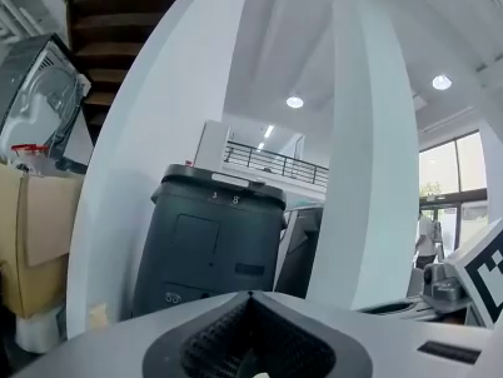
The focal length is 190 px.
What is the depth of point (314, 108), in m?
5.630
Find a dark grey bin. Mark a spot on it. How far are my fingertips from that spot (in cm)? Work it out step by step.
Where the fingertips would meet: at (260, 284), depth ≈ 11.0 cm
Dark grey bin: at (214, 230), depth ≈ 67.1 cm
Forward = object depth - fingertip depth = 67.1 - 11.0 = 56.1 cm
Right of the fingertips ≈ -12.7 cm
Down from the fingertips ≈ 6.5 cm
Total distance = sqrt(forward^2 + right^2 + down^2) = sqrt(56.1^2 + (-12.7)^2 + 6.5^2) = 57.9 cm
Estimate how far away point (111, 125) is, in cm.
57.5
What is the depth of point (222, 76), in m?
2.314
